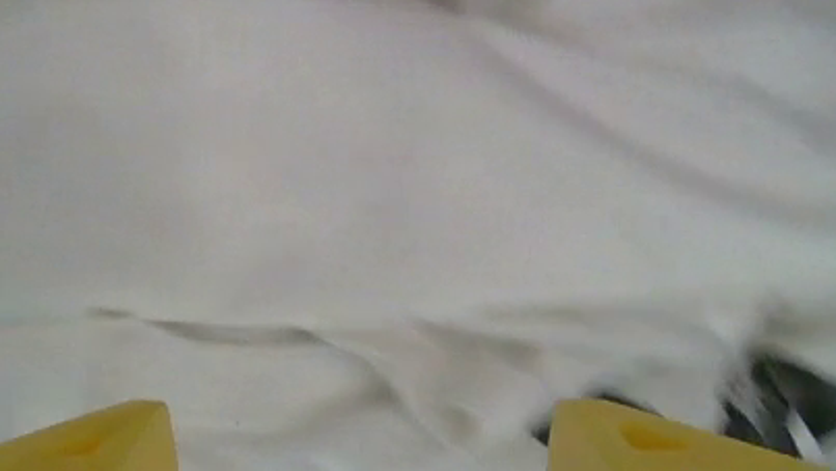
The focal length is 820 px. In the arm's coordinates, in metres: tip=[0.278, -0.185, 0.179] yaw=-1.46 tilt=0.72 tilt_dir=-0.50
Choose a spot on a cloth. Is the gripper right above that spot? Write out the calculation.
Cloth: at (308, 181)
Going straight down, the gripper lands at: (114, 322)
Offset right in the image ≈ 0.048 m
Offset up in the image ≈ 0.040 m
Image right, in the arm's axes = (cos(yaw), sin(yaw)) = (cos(-1.46), sin(-1.46)) = (0.111, -0.994)
Image up, in the arm's axes = (-sin(yaw), cos(yaw)) = (0.994, 0.111)
Move = offset right × image right + offset up × image up = 0.048 × (0.111, -0.994) + 0.040 × (0.994, 0.111) = (0.045, -0.043) m
New position = tip + move = (0.278, -0.185) + (0.045, -0.043) = (0.323, -0.228) m
Length of the move = √(0.045² + (-0.043)²) = 0.062 m
Lined up (within 0.02 m)? 0.062 ≥ 0.02, so no
